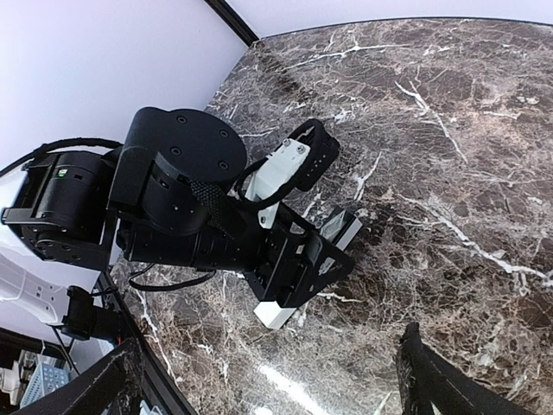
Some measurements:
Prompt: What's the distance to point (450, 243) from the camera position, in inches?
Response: 9.7 inches

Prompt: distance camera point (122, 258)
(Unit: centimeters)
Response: 61.5 centimeters

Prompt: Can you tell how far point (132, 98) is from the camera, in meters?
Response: 0.604 meters

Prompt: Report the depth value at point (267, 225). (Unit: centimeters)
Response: 23.6 centimeters

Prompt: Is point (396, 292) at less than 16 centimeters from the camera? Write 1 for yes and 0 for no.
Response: 0

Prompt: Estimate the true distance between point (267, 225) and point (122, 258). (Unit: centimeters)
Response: 51.5 centimeters

